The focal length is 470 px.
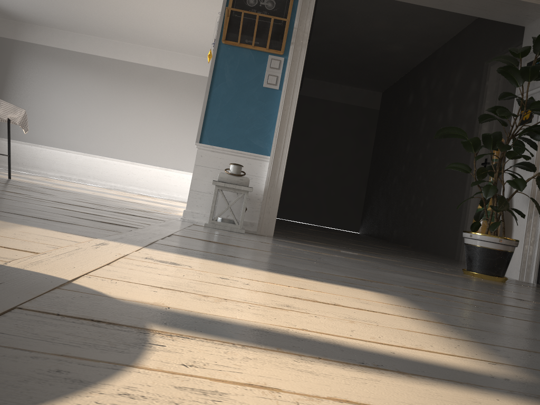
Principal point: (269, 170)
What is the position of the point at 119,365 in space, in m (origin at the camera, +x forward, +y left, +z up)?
(0.56, 0.18, -0.24)

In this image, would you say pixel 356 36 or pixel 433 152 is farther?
pixel 356 36

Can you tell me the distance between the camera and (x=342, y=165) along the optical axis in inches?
383

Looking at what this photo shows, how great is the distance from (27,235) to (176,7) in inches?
256

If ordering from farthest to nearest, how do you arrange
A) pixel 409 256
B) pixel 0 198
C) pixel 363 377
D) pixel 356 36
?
pixel 356 36, pixel 409 256, pixel 0 198, pixel 363 377

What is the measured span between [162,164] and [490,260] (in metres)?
7.43

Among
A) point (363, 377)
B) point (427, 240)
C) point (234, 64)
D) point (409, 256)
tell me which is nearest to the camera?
point (363, 377)

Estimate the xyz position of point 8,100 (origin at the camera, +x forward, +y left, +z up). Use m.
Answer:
(9.43, 5.28, 1.42)

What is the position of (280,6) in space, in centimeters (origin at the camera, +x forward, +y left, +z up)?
(369, -8, 130)

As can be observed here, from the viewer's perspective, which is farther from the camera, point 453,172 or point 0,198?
point 453,172

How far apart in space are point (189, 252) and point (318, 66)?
765 centimetres

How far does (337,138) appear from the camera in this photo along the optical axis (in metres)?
9.77

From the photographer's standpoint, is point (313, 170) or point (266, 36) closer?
point (266, 36)

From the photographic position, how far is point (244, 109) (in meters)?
3.63

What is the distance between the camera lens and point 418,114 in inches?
290

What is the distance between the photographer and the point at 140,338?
2.22 feet

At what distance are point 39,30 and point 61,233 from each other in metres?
9.43

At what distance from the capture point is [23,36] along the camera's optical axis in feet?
31.3

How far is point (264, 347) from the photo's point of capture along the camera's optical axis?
74cm

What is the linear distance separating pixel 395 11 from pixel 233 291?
573 centimetres

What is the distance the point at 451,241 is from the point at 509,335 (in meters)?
4.48

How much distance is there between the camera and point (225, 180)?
10.7 ft

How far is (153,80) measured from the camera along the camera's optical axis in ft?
31.6
